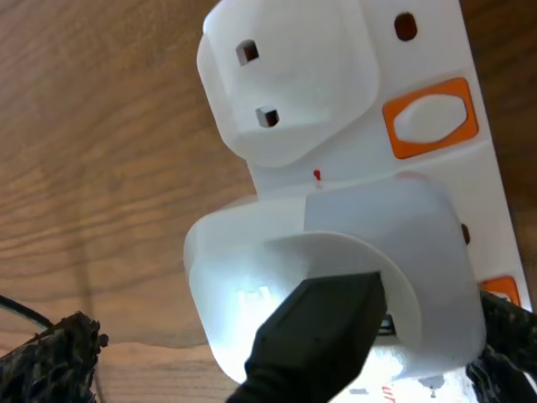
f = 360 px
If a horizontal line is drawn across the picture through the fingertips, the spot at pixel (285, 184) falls above it.
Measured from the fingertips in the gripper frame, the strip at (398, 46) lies 34 mm to the right, 69 mm up and 26 mm forward.
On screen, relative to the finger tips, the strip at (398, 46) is higher.
